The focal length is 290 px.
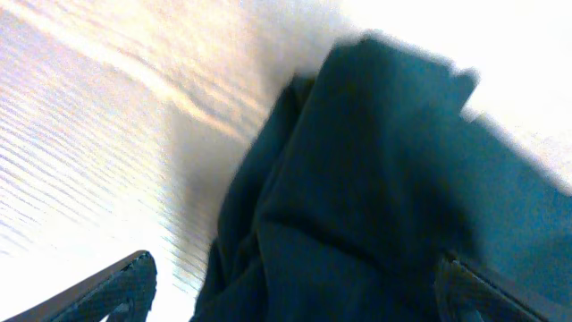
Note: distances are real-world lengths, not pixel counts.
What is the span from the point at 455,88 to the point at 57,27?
25.9 centimetres

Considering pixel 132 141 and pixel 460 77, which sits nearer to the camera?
pixel 132 141

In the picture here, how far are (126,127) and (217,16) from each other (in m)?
0.09

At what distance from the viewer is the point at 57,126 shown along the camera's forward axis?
16.2 cm

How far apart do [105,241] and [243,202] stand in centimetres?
7.4

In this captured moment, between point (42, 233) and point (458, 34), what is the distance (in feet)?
0.97

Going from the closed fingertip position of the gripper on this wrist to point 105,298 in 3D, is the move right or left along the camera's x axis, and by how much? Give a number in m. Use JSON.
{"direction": "left", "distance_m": 0.044}

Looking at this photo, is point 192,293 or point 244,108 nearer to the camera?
point 192,293

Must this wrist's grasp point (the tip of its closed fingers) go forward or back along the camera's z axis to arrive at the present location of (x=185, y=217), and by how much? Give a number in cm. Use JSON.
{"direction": "forward", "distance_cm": 6.4}

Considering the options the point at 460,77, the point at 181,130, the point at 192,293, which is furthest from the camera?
the point at 460,77

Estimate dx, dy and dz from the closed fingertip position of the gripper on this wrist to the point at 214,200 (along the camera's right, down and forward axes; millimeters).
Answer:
(-40, -12, 68)

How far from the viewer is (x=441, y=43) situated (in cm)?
21.1

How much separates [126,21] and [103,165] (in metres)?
0.10

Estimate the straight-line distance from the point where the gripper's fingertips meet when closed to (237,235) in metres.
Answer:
0.07

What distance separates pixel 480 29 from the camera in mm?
220

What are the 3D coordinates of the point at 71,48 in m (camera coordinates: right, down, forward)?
(-0.132, -0.069, 0.174)

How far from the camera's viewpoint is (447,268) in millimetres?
87

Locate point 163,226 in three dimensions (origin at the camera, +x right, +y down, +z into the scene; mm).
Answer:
(-68, 35, 156)

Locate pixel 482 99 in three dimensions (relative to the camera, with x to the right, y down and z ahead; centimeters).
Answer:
(13.7, -4.4, 20.4)

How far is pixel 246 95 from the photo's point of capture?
181mm

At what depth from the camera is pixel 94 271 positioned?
0.15m

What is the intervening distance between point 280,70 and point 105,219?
0.438 feet

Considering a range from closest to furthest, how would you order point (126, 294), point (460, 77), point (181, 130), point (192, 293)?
1. point (126, 294)
2. point (192, 293)
3. point (181, 130)
4. point (460, 77)

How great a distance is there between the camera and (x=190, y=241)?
15.6 centimetres

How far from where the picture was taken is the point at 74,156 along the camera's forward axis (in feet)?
0.52

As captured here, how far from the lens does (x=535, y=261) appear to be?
0.17 meters

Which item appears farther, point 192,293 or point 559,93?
point 559,93
